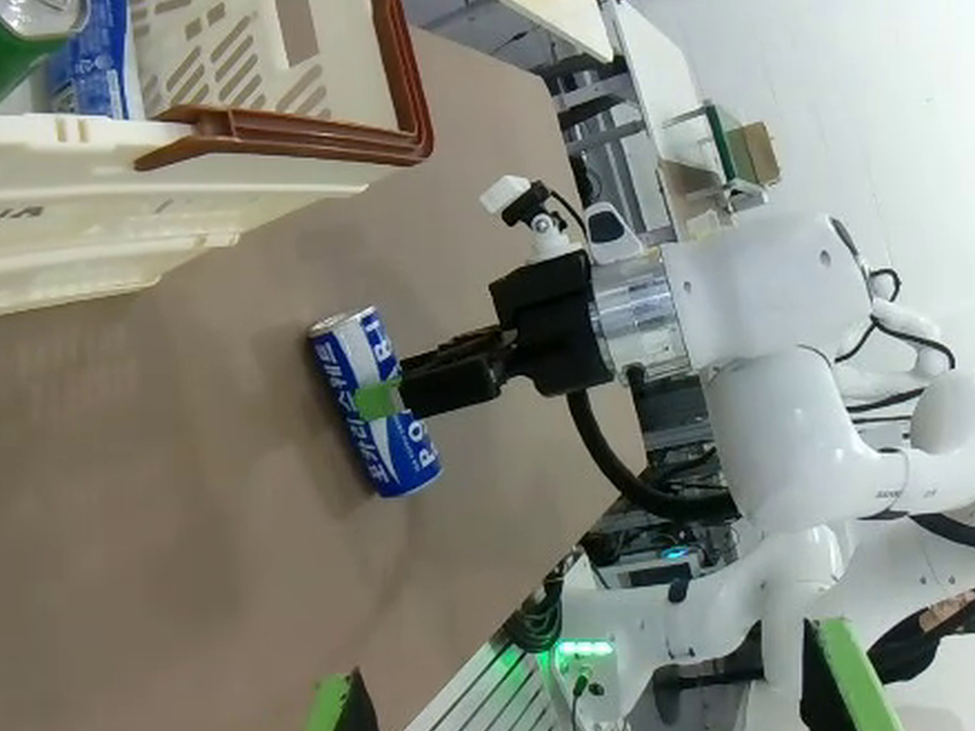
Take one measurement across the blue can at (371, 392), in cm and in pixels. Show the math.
Physical span ≈ 13.6 cm
Endpoints: (338, 316), (413, 489)
Apparent span = √((413 - 338)² + (489 - 316)²) = 189 px
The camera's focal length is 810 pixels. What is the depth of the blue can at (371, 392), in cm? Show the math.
Depth = focal length · physical span / apparent span = 810 · 13.6 / 189 = 58.3 cm
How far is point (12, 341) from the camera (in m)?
0.331
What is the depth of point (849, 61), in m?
3.798
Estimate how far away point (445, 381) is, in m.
0.517
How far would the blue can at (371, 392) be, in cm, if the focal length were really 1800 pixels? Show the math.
Depth = focal length · physical span / apparent span = 1800 · 13.6 / 189 = 129.5 cm
